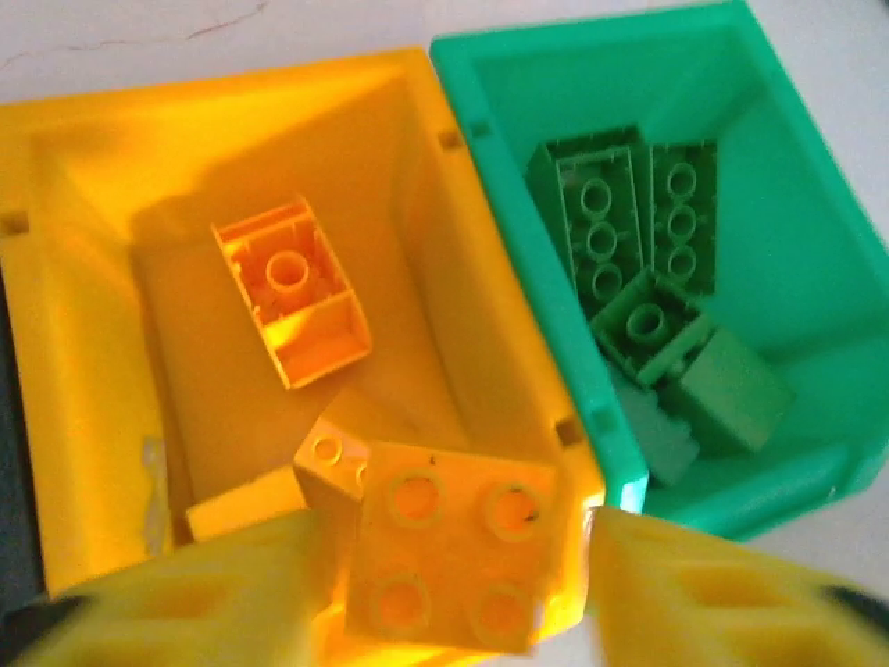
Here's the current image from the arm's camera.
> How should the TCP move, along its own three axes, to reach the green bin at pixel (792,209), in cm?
right: 11.8 cm, up: 2.9 cm, forward: 11.9 cm
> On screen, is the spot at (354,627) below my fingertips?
yes
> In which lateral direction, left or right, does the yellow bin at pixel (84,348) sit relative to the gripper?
left
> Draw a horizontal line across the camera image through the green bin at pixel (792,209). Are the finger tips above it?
no
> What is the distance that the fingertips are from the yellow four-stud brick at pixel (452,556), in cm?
1.2 cm
